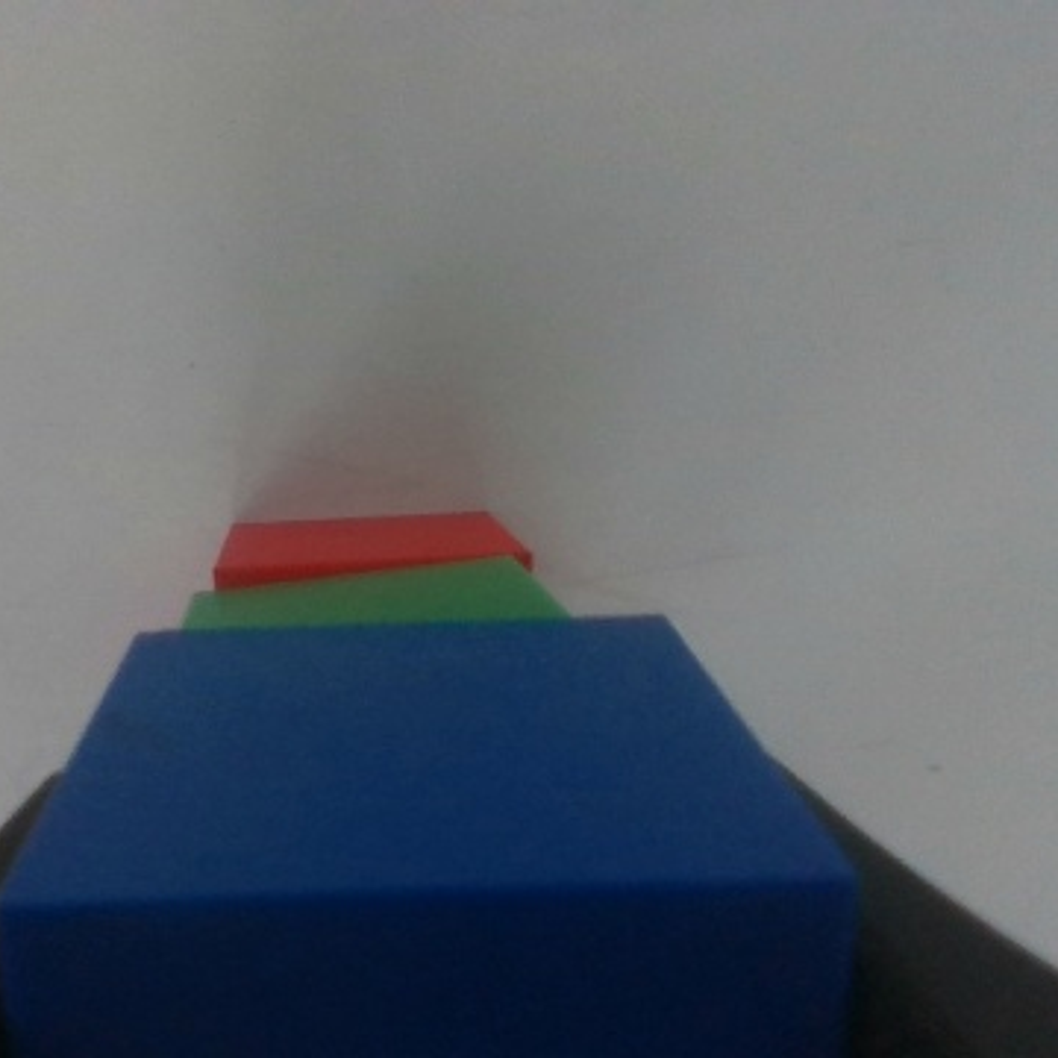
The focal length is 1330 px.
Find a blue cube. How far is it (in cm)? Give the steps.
Pixel: (424, 839)
Edges: (30, 837), (824, 837)
Apparent size = 824 - 30 = 794 px
Real size ≈ 6.0 cm
Depth = focal length * real size / apparent size = 1330 * 6.0 / 794 = 10.1 cm
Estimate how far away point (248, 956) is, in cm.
9.7
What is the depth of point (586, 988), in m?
0.100
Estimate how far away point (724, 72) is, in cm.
25.5
